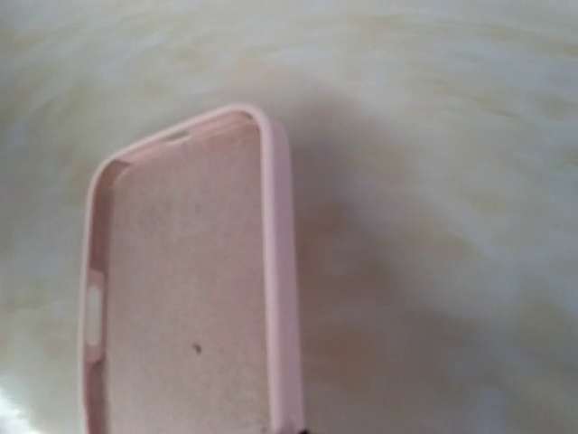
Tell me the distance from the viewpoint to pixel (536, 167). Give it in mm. It's about 168 mm away.
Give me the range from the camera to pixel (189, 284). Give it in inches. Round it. It's 5 in away.
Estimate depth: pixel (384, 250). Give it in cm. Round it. Approximately 16 cm.
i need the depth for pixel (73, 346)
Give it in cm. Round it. Around 17 cm.
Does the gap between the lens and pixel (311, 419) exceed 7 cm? Yes
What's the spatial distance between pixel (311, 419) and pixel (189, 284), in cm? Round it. About 7 cm.
